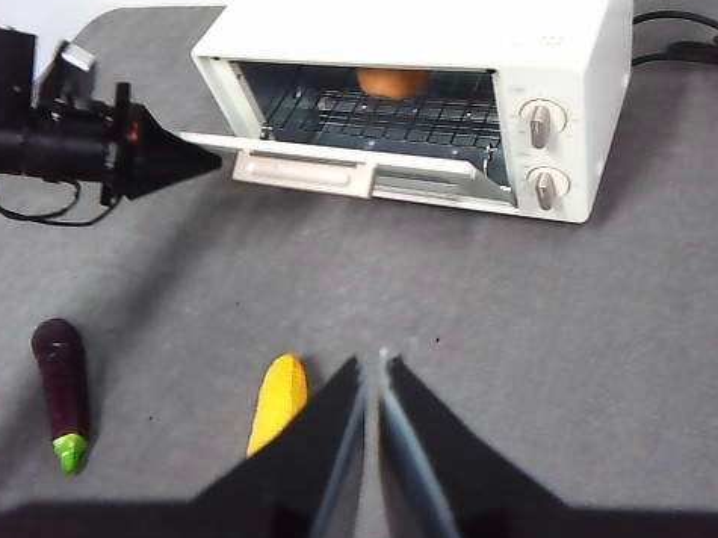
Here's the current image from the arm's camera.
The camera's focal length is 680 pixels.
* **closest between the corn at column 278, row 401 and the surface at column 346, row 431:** surface at column 346, row 431
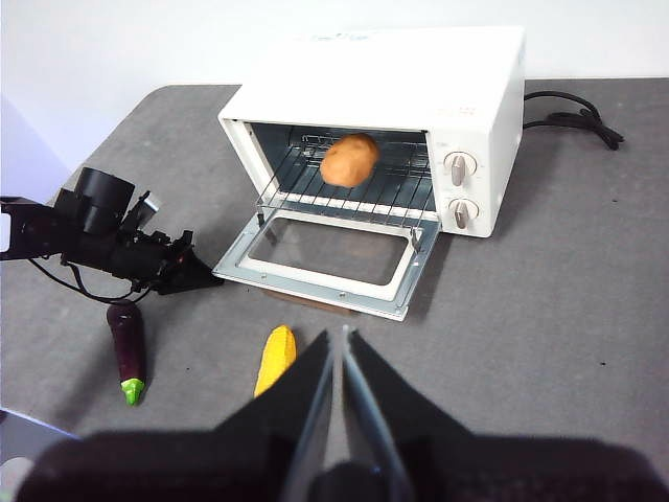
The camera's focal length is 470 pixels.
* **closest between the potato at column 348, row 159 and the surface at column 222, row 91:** potato at column 348, row 159
